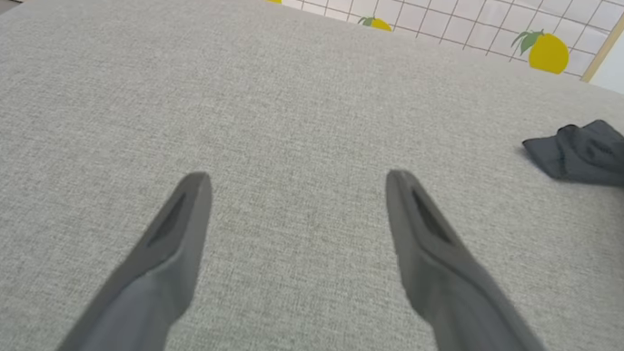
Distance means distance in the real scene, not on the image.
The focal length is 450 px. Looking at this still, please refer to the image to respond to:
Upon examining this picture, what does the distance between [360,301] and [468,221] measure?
3.08 inches

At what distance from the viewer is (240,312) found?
0.172m

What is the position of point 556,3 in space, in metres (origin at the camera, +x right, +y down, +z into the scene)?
(0.454, -0.322, 0.828)

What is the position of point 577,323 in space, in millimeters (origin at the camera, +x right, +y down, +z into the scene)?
(115, 64, 199)

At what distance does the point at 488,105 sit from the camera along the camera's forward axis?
32.4 cm

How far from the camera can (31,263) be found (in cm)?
17.0

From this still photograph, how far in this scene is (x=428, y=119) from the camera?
291 mm

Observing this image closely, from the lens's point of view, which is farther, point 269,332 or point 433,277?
point 269,332

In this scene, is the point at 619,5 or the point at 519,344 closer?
the point at 519,344

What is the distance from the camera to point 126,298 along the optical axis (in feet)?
0.235

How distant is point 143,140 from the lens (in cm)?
22.7

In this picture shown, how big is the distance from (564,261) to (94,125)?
0.818ft

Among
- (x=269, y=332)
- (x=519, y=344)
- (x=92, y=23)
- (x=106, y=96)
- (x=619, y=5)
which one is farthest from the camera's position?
(x=619, y=5)

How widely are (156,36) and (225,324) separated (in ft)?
0.754

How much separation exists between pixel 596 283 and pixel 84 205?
0.240 metres

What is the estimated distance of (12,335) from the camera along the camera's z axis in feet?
0.495

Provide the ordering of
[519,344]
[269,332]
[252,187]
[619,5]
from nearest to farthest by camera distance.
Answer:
1. [519,344]
2. [269,332]
3. [252,187]
4. [619,5]

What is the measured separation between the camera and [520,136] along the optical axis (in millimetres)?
298

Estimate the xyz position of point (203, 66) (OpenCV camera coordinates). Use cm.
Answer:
(-7.3, -7.4, 29.0)

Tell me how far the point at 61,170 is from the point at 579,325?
0.803 feet

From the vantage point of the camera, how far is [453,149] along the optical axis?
272mm

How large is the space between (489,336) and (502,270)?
15.9 centimetres

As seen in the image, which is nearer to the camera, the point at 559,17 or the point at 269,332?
the point at 269,332
